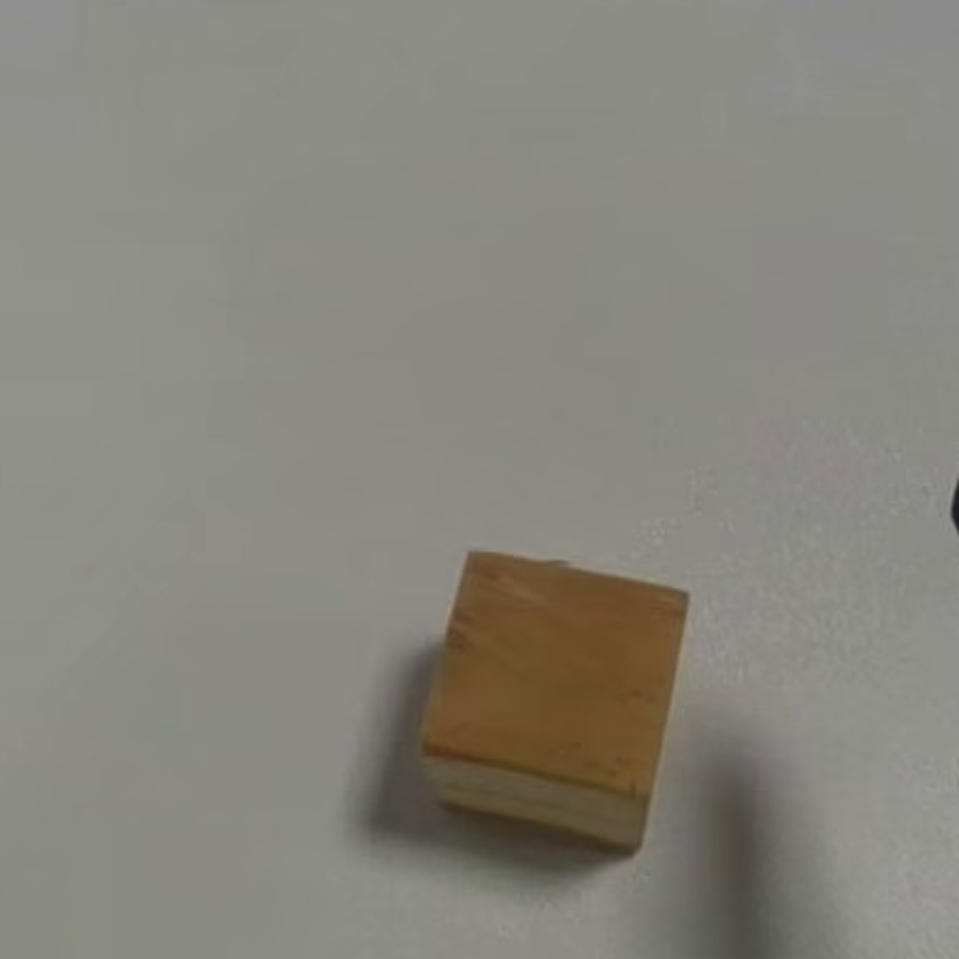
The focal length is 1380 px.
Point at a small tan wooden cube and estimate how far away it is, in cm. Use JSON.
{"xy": [565, 636], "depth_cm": 15.5}
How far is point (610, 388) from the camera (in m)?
0.199
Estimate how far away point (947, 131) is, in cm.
21.4
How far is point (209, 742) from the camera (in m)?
0.180
